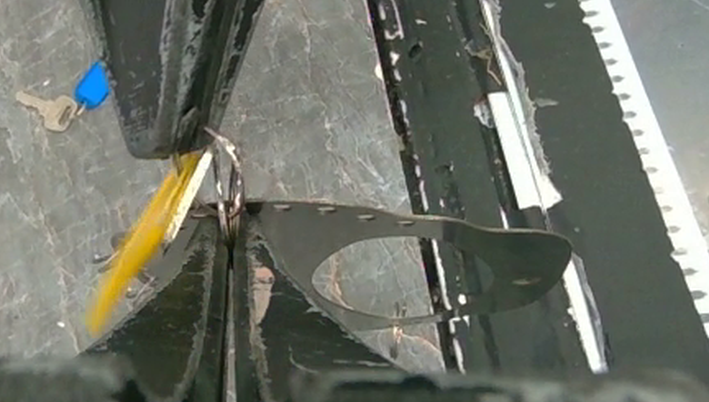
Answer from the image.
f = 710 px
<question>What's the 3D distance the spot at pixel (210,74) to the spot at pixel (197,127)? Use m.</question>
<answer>roughly 0.010 m</answer>
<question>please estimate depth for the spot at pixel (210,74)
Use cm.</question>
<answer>roughly 10.9 cm</answer>
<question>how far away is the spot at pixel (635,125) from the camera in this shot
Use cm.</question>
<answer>roughly 40.0 cm</answer>
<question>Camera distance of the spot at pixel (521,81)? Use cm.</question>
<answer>roughly 41.4 cm</answer>
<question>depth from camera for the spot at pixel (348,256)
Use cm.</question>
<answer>roughly 39.7 cm</answer>
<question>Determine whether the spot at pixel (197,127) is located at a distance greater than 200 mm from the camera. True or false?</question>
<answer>false</answer>
